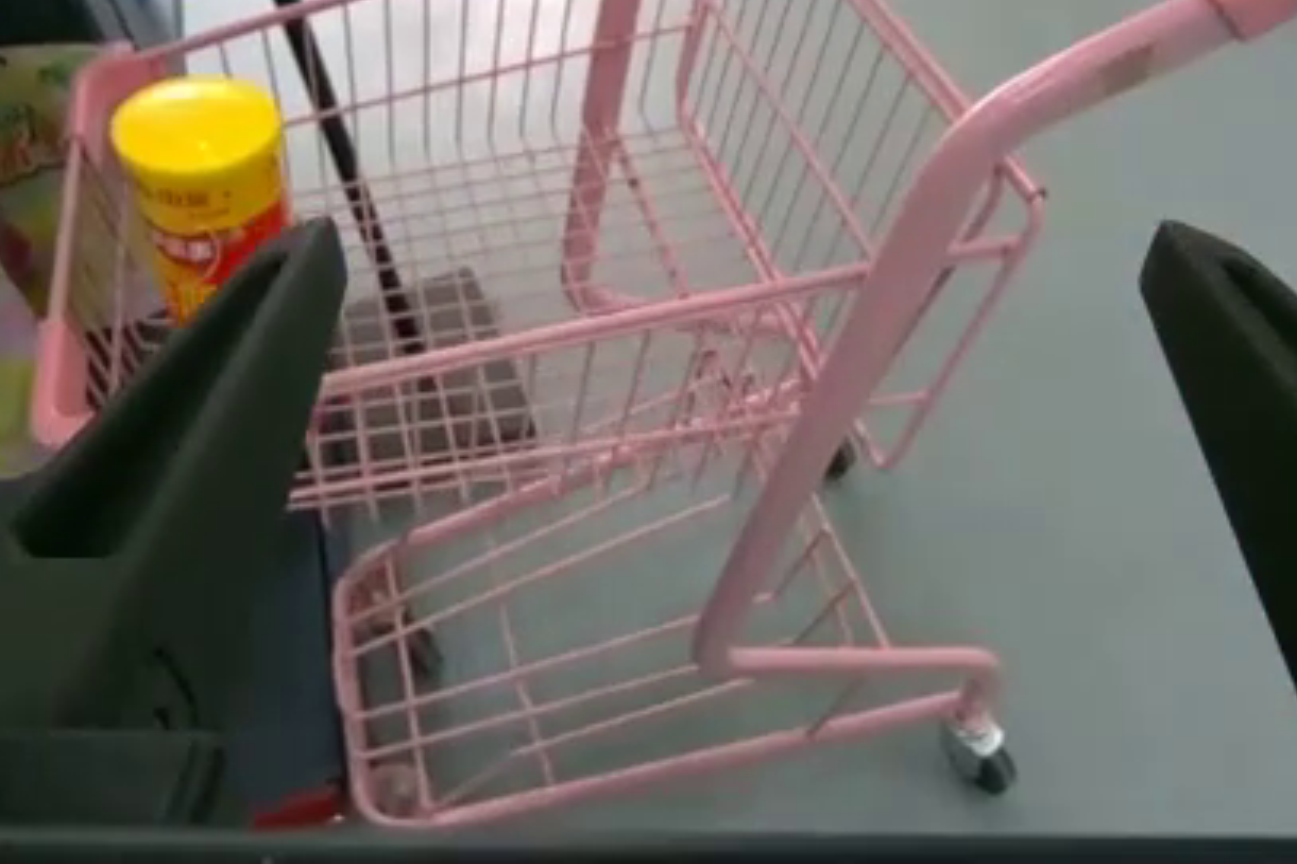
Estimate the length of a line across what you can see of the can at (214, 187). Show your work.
Actual size ≈ 6.3 cm
Opposite edges: (137, 214), (282, 164)
Size in pixels = √((282 − 137)² + (214 − 164)²) = 153 px
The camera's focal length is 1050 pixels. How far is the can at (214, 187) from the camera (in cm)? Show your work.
Depth = focal length × actual size ÷ size in pixels = 1050 × 6.3 ÷ 153 = 43.2 cm
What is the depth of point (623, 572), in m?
1.170
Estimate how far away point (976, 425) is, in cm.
133.3
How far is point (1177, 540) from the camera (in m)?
1.228
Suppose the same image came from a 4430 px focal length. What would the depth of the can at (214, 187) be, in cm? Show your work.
Depth = focal length × actual size ÷ size in pixels = 4430 × 6.3 ÷ 153 = 182.4 cm
